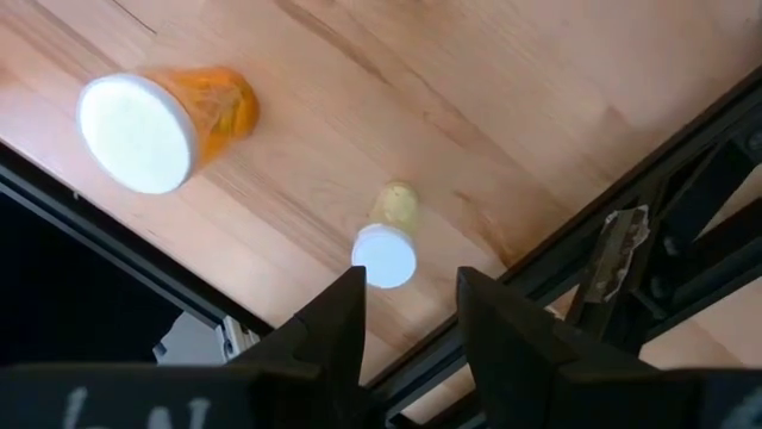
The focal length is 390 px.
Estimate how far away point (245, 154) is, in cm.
20.8
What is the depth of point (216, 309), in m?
0.258
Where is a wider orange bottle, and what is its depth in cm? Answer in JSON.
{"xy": [162, 117], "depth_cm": 13.3}
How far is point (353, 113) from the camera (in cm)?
19.1
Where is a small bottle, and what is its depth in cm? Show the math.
Pixel: (385, 249)
Edges: (359, 234), (413, 235)
Apparent size = sqrt((413 - 359)^2 + (235 - 234)^2) = 54 px
Real size: about 2.1 cm
Distance = focal length * real size / apparent size = 390 * 2.1 / 54 = 15.2 cm
